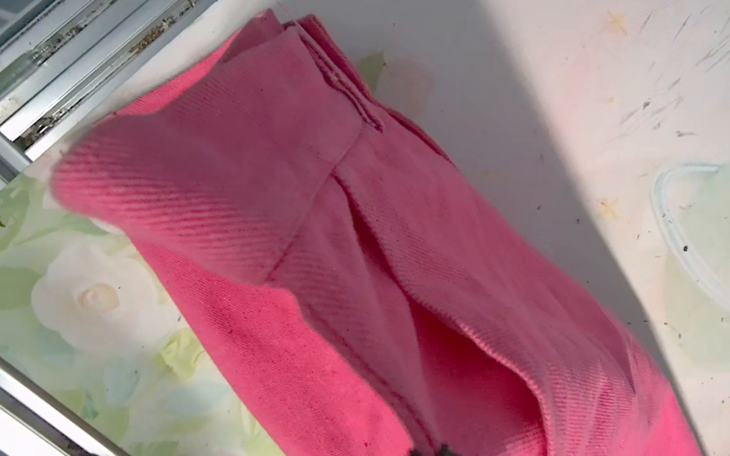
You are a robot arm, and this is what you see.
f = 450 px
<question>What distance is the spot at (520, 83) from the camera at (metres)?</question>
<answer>It's roughly 0.326 metres from the lens.</answer>
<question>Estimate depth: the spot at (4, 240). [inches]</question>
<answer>I'd say 12.2 inches.</answer>
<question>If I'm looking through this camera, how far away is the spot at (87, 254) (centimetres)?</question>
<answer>It's about 31.7 centimetres away.</answer>
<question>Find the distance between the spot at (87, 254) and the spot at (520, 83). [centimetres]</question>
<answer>About 31.3 centimetres apart.</answer>
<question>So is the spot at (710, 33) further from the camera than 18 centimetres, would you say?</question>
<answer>Yes</answer>
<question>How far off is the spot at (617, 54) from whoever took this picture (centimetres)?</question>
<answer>Maybe 33.0 centimetres.</answer>
